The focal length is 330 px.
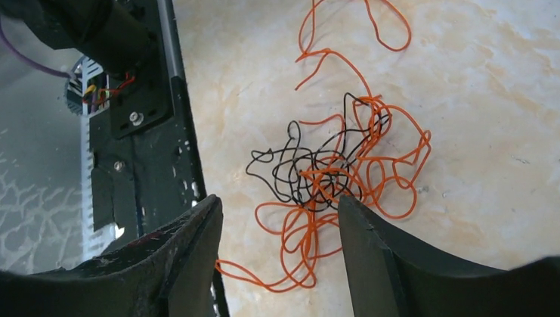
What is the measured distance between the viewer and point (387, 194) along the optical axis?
23.2cm

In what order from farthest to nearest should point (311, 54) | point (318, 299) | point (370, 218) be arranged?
point (311, 54)
point (318, 299)
point (370, 218)

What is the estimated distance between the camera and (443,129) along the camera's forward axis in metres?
0.232

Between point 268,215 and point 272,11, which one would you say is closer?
point 268,215

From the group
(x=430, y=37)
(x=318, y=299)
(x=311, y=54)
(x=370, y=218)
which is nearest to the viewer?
(x=370, y=218)

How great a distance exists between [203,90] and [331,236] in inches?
7.57

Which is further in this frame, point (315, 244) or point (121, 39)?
point (121, 39)

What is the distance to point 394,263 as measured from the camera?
0.076 m

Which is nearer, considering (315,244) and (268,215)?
(315,244)

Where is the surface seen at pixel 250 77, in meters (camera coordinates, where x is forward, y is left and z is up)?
(0.312, 0.028, 0.077)

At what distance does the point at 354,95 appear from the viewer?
26.6cm

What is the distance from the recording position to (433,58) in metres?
0.251

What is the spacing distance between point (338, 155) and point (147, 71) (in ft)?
0.747

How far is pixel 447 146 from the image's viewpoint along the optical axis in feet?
0.745

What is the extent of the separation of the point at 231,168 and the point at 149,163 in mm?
90

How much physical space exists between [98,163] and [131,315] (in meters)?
0.319

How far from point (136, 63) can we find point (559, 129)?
0.375 metres

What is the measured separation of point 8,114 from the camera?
0.425 m

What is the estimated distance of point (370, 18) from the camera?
284mm

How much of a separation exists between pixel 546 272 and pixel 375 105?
0.755ft

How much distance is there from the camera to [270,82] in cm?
30.1

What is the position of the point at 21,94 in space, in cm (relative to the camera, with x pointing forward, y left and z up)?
(43.0, 33.5, 8.2)

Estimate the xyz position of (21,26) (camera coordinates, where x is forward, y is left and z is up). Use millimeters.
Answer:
(488, 381, 194)
